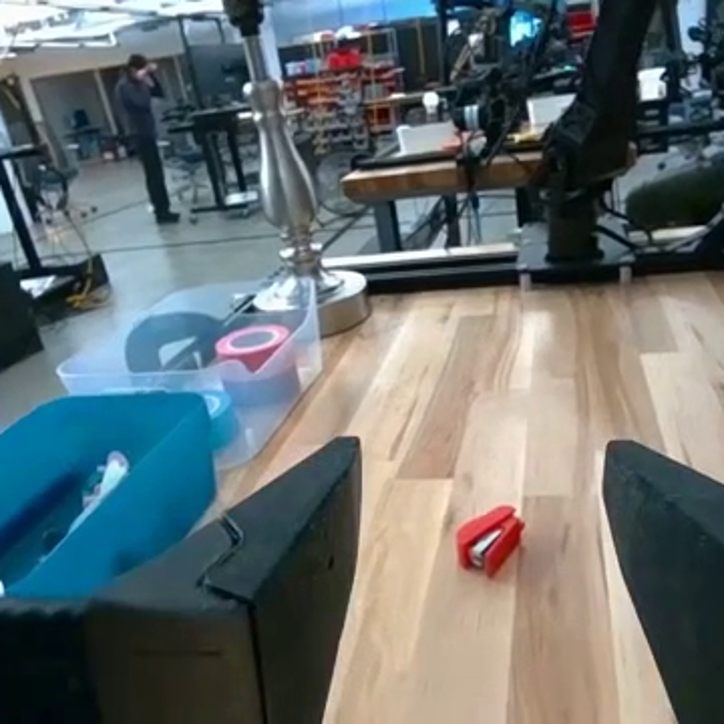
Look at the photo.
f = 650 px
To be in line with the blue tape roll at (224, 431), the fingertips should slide 15.4 cm left.
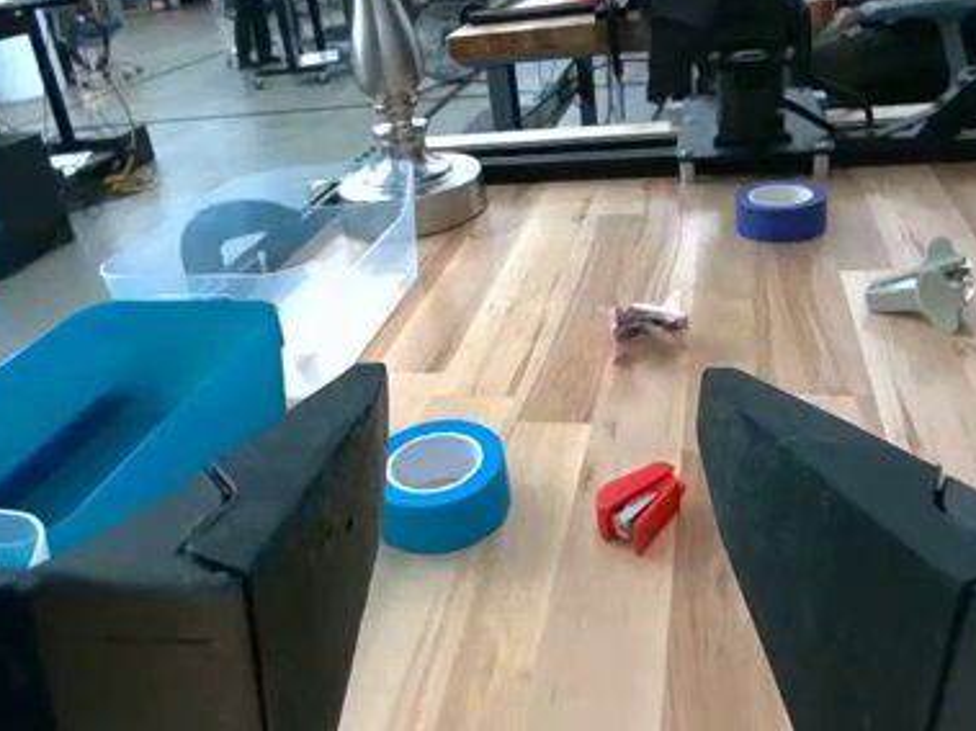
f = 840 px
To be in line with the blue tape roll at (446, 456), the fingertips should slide 2.3 cm left.
